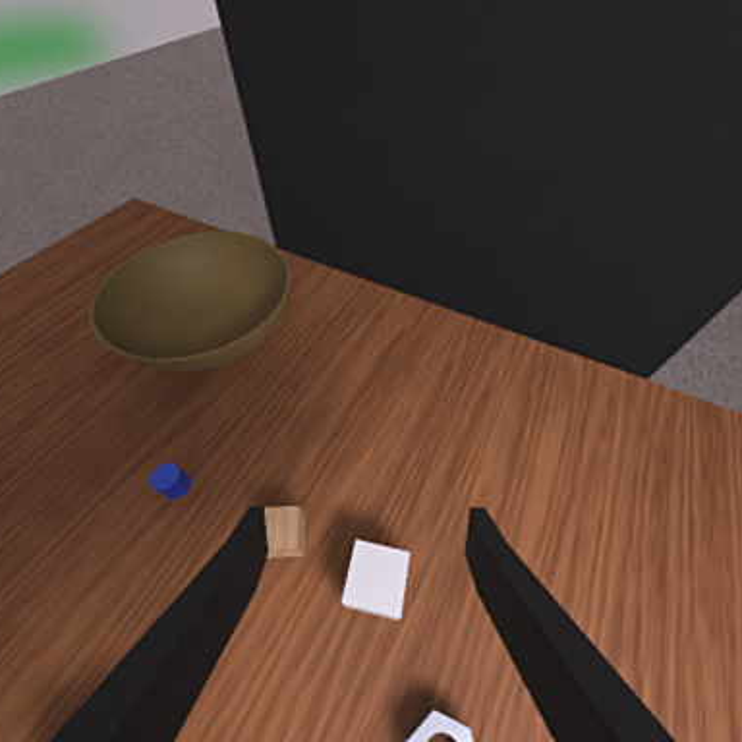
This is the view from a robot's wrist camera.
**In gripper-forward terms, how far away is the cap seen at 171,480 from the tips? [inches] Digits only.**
4.6

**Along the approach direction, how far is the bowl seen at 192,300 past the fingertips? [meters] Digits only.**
0.286

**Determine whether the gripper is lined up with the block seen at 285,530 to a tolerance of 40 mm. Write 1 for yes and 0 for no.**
0

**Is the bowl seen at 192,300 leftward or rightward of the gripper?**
left

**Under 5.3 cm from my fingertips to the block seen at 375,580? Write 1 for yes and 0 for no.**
0

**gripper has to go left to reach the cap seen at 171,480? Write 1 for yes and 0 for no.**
1

